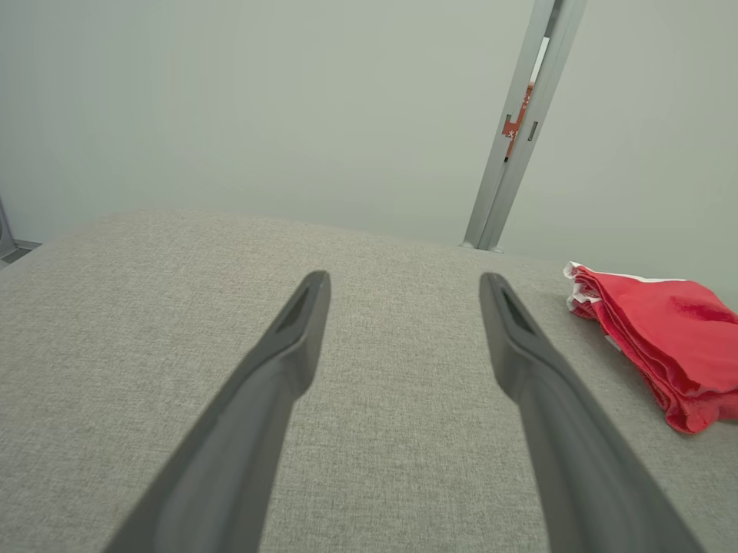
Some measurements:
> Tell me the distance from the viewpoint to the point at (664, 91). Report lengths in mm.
602 millimetres
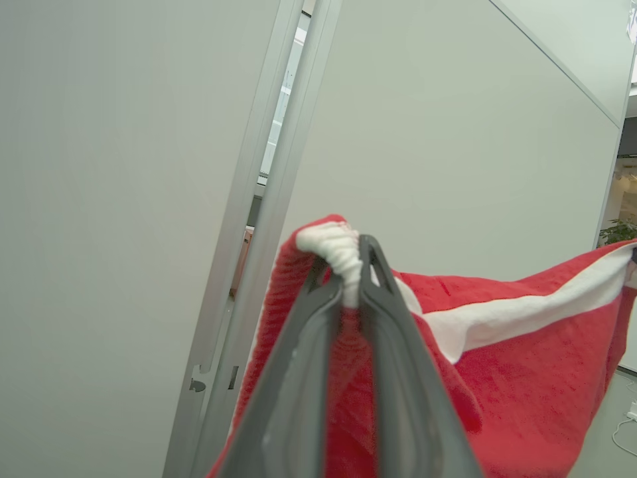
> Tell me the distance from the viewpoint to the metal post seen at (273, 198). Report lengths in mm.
461 millimetres
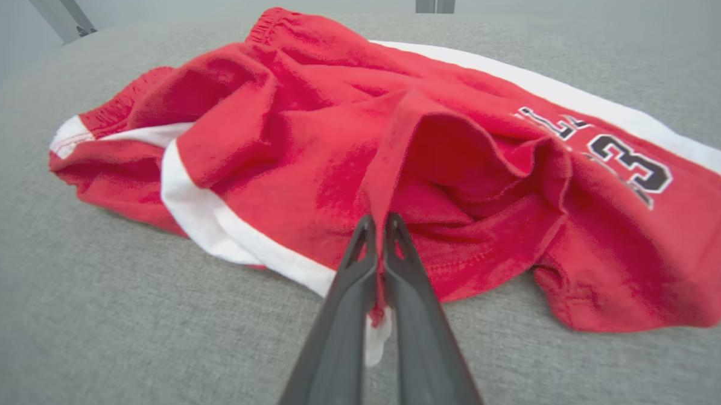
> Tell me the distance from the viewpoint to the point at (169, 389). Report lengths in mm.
126 millimetres
